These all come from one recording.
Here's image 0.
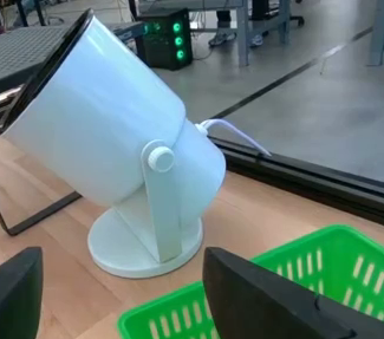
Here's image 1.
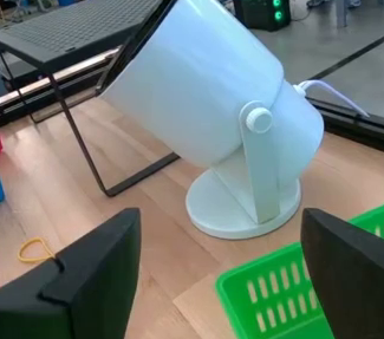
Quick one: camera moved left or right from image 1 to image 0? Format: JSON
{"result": "right"}
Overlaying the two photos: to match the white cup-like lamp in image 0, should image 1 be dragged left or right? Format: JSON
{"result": "left"}
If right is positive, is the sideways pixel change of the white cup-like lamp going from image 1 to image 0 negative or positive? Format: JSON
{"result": "negative"}
